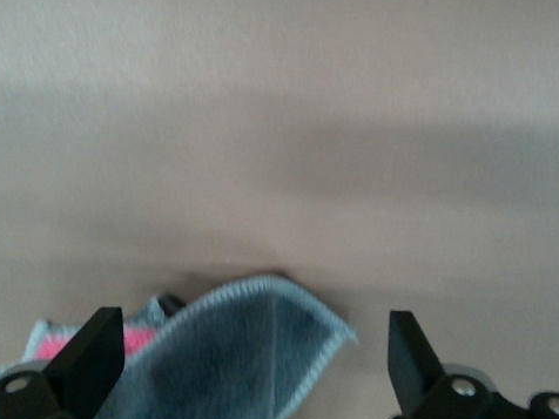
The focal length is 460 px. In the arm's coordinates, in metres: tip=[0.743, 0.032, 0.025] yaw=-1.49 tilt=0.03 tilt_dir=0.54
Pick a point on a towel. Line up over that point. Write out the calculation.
Towel: pixel (230, 365)
Where the gripper would land: (264, 297)
Gap right in the image ~ -0.013 m
Gap up in the image ~ -0.023 m
Image right, in the arm's axes = (cos(yaw), sin(yaw)) = (cos(-1.49), sin(-1.49)) = (0.081, -0.997)
Image up, in the arm's axes = (-sin(yaw), cos(yaw)) = (0.997, 0.081)
Move = gap right * image right + gap up * image up = -0.013 * (0.081, -0.997) + (-0.023) * (0.997, 0.081) = (-0.024, 0.011) m
New position = tip + move = (0.743, 0.032) + (-0.024, 0.011) = (0.719, 0.043) m
Length of the move = sqrt((-0.024)**2 + 0.011**2) = 0.026 m
Lined up before the move (within 0.02 m)? 0.026 >= 0.02, so no
